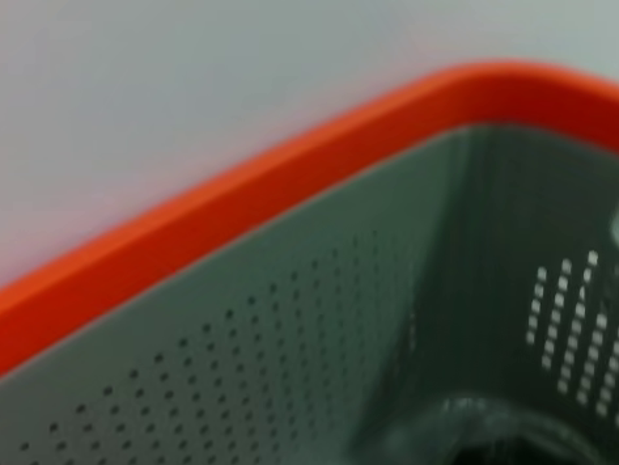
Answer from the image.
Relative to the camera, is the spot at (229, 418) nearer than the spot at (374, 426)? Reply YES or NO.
YES.
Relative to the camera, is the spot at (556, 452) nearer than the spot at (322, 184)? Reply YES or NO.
NO.
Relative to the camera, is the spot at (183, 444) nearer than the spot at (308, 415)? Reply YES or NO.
YES.
